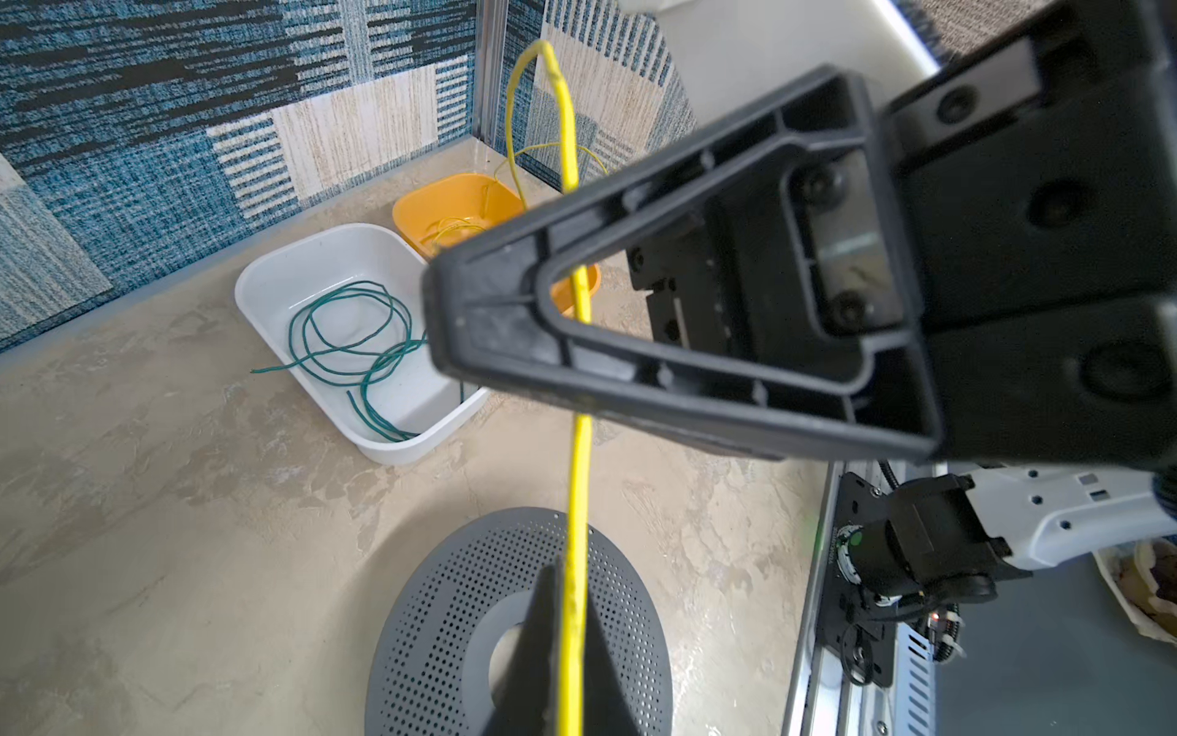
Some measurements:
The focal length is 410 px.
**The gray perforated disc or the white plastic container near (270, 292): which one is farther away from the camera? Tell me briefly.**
The white plastic container, it's more distant.

